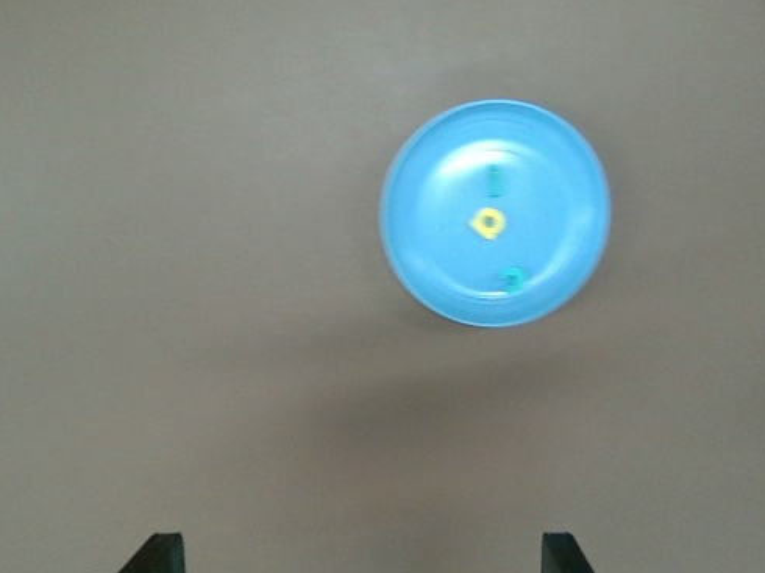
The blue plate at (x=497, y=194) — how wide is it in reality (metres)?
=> 0.20 metres
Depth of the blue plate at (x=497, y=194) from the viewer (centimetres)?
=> The camera is 54 centimetres from the blue plate at (x=497, y=194).
